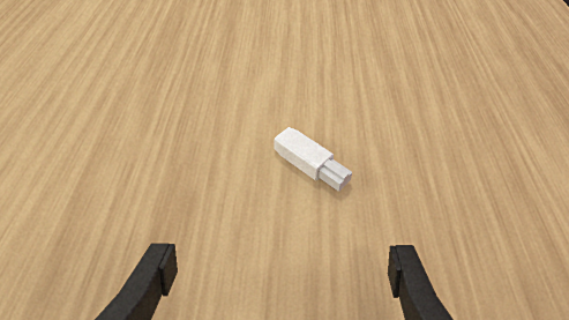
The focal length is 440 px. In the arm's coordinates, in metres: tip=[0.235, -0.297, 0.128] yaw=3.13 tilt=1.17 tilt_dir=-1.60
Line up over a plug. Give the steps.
Plug: pixel (311, 158)
Spot straight below the gripper: (281, 293)
Offset right in the picture: about 0.013 m
Offset up in the picture: about 0.072 m
Picture right, in the arm's axes = (cos(yaw), sin(yaw)) = (cos(3.13), sin(3.13)) = (-1.000, 0.012)
Picture up, in the arm's axes = (-sin(yaw), cos(yaw)) = (-0.012, -1.000)
Move = offset right * picture right + offset up * picture up = 0.013 * (-1.000, 0.012) + 0.072 * (-0.012, -1.000) = (-0.014, -0.072) m
Target = tip + move = (0.235, -0.297) + (-0.014, -0.072) = (0.221, -0.369) m
Length of the move = sqrt((-0.014)^2 + (-0.072)^2) = 0.073 m
Lined up before moving (within 0.02 m)? 0.073 >= 0.02, so no
